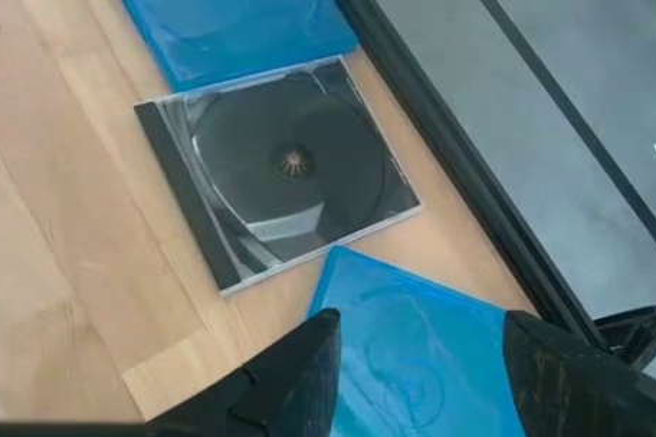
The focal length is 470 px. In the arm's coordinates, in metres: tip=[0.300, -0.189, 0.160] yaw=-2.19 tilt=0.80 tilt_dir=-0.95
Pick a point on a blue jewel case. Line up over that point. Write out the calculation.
Blue jewel case: pixel (419, 365)
Spot straight below the gripper: (299, 404)
Offset right in the image ≈ 0.071 m
Offset up in the image ≈ 0.025 m
Image right, in the arm's axes = (cos(yaw), sin(yaw)) = (cos(-2.19), sin(-2.19)) = (-0.580, -0.814)
Image up, in the arm's axes = (-sin(yaw), cos(yaw)) = (0.814, -0.580)
Move = offset right × image right + offset up × image up = 0.071 × (-0.580, -0.814) + 0.025 × (0.814, -0.580) = (-0.021, -0.072) m
Goal = tip + move = (0.300, -0.189) + (-0.021, -0.072) = (0.279, -0.261) m
Length of the move = √((-0.021)² + (-0.072)²) = 0.075 m
Lined up before the move (within 0.02 m)? 0.075 ≥ 0.02, so no
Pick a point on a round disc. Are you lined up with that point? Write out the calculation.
Round disc: pixel (282, 166)
Spot straight below the gripper: (299, 404)
Offset right in the image ≈ -0.021 m
Offset up in the image ≈ 0.145 m
Image right, in the arm's axes = (cos(yaw), sin(yaw)) = (cos(-2.19), sin(-2.19)) = (-0.580, -0.814)
Image up, in the arm's axes = (-sin(yaw), cos(yaw)) = (0.814, -0.580)
Move = offset right × image right + offset up × image up = -0.021 × (-0.580, -0.814) + 0.145 × (0.814, -0.580) = (0.130, -0.067) m
Goal = tip + move = (0.300, -0.189) + (0.130, -0.067) = (0.430, -0.256) m
Length of the move = √(0.130² + (-0.067)²) = 0.146 m
Lined up (within 0.02 m)? 0.146 ≥ 0.02, so no
